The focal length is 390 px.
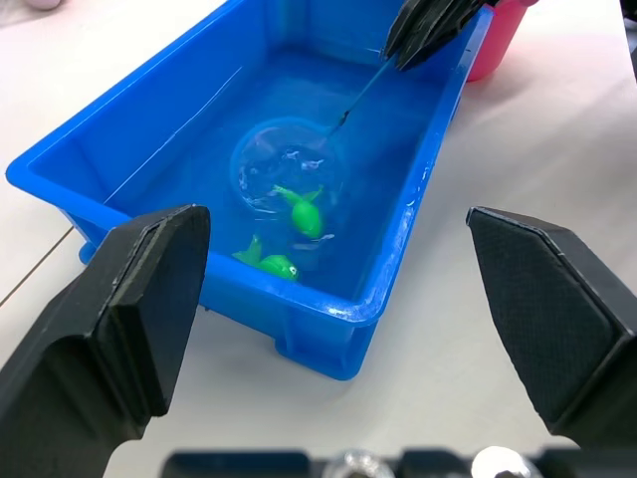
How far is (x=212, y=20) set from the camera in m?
0.275

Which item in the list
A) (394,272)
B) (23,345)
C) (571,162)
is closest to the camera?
(23,345)

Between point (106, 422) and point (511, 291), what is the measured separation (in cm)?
7.7

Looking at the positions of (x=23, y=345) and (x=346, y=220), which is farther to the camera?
(x=346, y=220)

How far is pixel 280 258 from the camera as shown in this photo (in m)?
0.223

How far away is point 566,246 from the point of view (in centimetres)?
6.8

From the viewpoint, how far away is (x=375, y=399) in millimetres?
204

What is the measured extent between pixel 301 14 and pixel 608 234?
30.4cm

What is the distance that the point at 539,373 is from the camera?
70mm

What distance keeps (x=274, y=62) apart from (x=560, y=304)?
0.354 metres

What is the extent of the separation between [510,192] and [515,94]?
0.133m

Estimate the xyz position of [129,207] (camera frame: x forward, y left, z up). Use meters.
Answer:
(0.258, 0.125, 0.020)

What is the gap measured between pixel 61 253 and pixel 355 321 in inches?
7.82

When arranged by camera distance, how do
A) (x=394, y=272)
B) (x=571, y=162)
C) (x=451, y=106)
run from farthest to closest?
1. (x=571, y=162)
2. (x=451, y=106)
3. (x=394, y=272)

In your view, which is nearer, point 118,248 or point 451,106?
point 118,248

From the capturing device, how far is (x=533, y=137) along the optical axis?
0.330 meters

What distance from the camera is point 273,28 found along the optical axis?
0.344 meters

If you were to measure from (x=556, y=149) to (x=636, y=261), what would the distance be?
0.357 ft

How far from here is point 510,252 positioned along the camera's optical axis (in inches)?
3.14

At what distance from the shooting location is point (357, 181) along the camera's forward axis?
0.886 ft

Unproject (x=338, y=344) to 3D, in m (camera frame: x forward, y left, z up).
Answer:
(0.187, -0.010, -0.051)

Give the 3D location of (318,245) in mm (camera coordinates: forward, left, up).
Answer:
(239, 0, -5)
